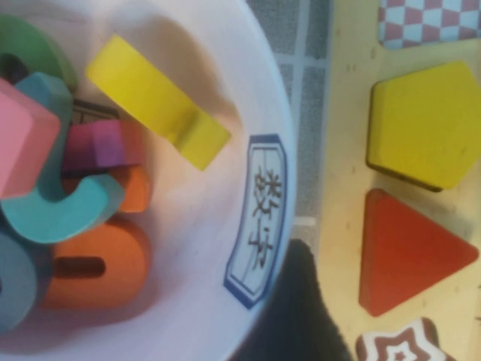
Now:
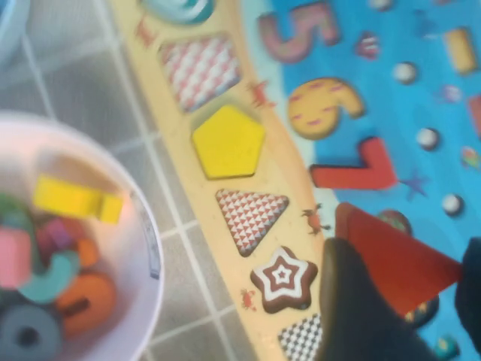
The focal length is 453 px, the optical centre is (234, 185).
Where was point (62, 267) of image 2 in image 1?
[89, 199]
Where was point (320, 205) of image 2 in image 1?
out of view
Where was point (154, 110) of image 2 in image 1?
[336, 18]
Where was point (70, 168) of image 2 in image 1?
[168, 48]
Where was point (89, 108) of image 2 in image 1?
out of view
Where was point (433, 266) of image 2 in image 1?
out of view
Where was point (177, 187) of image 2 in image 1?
[311, 155]
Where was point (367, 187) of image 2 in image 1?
out of view
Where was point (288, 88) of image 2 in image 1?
out of view
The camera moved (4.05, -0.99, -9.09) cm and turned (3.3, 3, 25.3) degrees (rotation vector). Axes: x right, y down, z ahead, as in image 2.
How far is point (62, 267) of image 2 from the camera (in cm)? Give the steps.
Match in image 1: (89, 199)
Lens distortion: small
Without the rotation = (89, 199) rotated by (-3.3, -3, -25.3) degrees = (88, 292)
Shift in x = 88 − 62 = 26 px
Pixels from centre = 88 − 234 = -146 px
Depth = (focal length × move right − pixels from centre × move ahead) / shift = (453 × 4.05 − (-146) × (-9.09)) / 26 = (1834.65 − 1327.14) / 26 = 507.51 / 26 = 19.5 cm
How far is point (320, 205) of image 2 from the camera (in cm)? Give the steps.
Match in image 1: out of view, so can't triangulate
Depth by eye ≈ 23.5 cm
